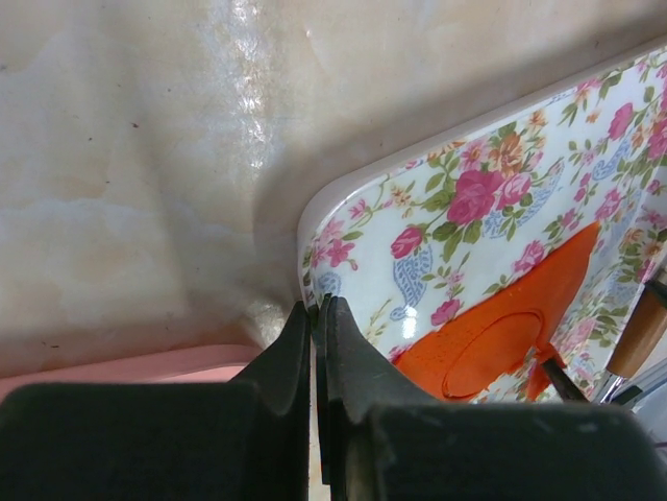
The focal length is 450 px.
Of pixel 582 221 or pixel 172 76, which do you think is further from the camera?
pixel 582 221

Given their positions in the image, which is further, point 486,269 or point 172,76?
point 486,269

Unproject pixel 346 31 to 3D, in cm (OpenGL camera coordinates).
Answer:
(0.3, 5.3, -11.0)

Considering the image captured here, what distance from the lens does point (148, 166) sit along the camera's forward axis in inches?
4.05

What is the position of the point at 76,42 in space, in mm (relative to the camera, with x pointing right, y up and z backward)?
(-49, 39, -83)

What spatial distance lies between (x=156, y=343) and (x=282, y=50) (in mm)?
89

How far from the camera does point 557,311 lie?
26.6 centimetres

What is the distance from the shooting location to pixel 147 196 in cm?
10.6

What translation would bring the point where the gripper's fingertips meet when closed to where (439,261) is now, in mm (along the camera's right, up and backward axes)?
(45, 15, -26)

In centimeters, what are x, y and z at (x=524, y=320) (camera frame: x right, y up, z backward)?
(10.4, -3.8, -24.8)

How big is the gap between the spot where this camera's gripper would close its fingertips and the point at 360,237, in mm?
27

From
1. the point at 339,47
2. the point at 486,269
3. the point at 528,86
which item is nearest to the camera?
the point at 339,47

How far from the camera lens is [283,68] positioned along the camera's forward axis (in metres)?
0.107

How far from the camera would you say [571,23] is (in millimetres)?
147

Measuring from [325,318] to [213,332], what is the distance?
0.037 metres

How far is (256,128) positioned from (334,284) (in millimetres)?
60

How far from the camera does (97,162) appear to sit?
0.317 ft

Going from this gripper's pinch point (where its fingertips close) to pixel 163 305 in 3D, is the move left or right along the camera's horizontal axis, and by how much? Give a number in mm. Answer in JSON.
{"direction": "left", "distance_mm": 44}

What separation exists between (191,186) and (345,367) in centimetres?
5.8

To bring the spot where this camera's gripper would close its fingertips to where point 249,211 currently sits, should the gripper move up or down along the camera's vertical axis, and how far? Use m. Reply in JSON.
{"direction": "up", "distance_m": 0.030}

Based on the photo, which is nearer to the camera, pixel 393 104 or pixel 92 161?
pixel 92 161

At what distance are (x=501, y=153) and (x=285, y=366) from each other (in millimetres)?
112

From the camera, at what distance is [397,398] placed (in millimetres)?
77

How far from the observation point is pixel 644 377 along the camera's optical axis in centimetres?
52.3

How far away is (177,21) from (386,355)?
0.082m

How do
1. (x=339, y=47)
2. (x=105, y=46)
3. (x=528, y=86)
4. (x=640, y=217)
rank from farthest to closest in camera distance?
(x=640, y=217), (x=528, y=86), (x=339, y=47), (x=105, y=46)

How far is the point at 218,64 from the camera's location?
0.098 metres
